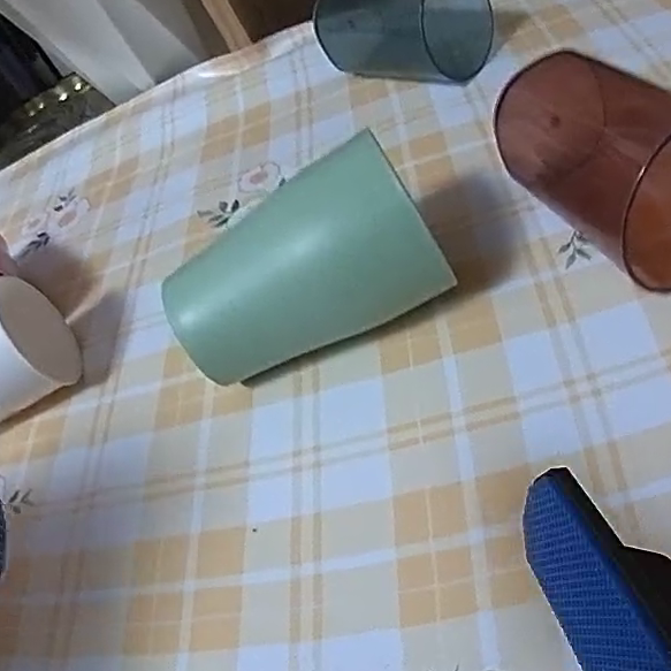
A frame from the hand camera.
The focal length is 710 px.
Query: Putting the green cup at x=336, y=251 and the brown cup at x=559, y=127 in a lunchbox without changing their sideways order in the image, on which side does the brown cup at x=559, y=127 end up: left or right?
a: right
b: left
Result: a
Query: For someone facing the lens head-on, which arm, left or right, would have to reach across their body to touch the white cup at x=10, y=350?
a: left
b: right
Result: a
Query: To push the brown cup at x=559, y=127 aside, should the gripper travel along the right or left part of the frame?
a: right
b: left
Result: a
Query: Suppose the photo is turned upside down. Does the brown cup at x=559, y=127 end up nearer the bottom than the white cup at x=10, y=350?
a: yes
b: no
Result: a
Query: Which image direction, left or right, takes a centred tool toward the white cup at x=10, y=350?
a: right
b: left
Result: b
